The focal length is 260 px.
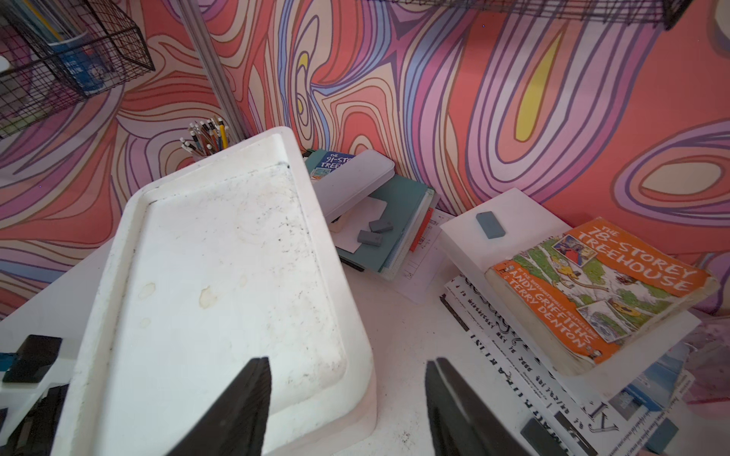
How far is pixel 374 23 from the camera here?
433 millimetres

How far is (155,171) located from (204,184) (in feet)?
1.763

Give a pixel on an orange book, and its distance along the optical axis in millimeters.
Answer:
(600, 288), 304 millimeters

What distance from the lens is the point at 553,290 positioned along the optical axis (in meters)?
0.310

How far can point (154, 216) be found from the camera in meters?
0.274

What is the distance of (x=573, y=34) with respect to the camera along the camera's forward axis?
1.018ft

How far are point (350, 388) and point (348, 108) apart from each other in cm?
54.3

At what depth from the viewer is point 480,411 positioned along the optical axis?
0.218 ft

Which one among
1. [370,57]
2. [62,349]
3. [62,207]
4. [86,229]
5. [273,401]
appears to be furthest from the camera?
[86,229]

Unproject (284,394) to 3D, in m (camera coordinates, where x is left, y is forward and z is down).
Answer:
(0.043, 0.160, 0.097)

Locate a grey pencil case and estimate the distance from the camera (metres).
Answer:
(356,186), 0.511 metres

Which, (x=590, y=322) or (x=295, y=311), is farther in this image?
(x=590, y=322)

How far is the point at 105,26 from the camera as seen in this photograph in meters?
0.478

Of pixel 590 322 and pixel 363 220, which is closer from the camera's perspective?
pixel 590 322

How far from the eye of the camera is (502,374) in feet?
1.213

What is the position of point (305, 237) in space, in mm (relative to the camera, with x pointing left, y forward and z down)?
(40, 216, 8)

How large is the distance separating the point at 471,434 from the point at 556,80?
1.450ft

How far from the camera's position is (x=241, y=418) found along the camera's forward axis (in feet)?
0.234

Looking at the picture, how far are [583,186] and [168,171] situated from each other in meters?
0.930
